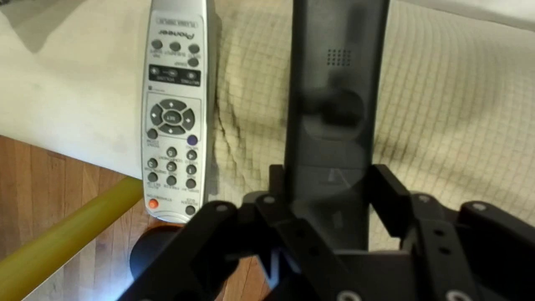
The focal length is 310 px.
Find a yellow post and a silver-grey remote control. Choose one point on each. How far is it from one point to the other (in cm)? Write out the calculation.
Yellow post: at (70, 238), depth ≈ 53.6 cm
Silver-grey remote control: at (174, 117), depth ≈ 20.3 cm
Offset in the image plane ≈ 33.4 cm
Depth offset = 53.6 - 20.3 = 33.3 cm
Distance = sqrt(offset in the image plane^2 + depth offset^2) = sqrt(33.4^2 + 33.3^2) = 47.2 cm
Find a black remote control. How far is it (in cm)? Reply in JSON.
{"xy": [334, 138], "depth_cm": 16.6}
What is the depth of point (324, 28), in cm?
15.6
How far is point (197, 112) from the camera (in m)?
0.20
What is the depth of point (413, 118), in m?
0.21
